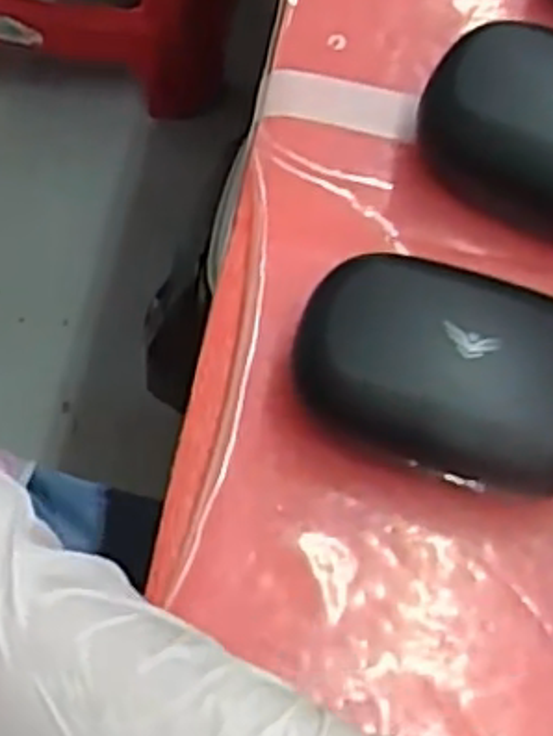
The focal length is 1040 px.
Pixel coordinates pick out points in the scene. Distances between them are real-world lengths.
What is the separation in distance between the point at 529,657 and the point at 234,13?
102.7 centimetres

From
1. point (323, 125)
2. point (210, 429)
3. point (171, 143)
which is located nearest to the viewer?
point (210, 429)

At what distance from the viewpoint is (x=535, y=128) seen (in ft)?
1.032

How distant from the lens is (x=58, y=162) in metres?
1.354

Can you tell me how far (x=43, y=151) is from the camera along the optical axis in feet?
4.454

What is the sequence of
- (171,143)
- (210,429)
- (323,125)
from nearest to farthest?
1. (210,429)
2. (323,125)
3. (171,143)

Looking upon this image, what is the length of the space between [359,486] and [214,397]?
0.161 feet

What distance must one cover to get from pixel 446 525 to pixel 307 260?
9.0 centimetres

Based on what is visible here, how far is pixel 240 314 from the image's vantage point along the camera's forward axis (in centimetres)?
32.1

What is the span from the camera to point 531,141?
31.5 cm

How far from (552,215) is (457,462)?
9.0 cm

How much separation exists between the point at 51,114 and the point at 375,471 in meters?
1.146

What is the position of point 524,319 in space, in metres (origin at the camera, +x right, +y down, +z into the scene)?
(0.064, -0.012, 0.287)

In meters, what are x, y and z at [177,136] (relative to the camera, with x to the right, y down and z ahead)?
(-0.125, -0.284, 1.298)

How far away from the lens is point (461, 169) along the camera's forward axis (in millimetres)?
332

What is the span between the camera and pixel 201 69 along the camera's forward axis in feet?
4.104

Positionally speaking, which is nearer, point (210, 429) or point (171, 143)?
point (210, 429)

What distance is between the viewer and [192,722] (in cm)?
15.5

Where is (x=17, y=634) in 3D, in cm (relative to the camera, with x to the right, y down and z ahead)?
(-4.0, 4.1, 15.5)

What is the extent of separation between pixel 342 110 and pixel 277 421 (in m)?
0.118

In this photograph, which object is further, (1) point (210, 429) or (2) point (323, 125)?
(2) point (323, 125)

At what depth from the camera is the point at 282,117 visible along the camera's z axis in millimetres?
358
